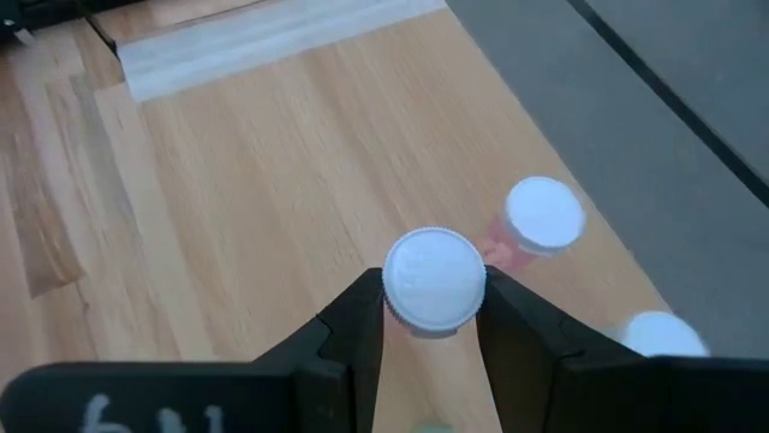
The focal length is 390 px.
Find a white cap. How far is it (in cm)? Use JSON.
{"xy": [434, 272], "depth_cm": 9.6}
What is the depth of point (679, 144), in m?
1.43
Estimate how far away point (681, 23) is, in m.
1.68
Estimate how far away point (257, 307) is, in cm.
17.2
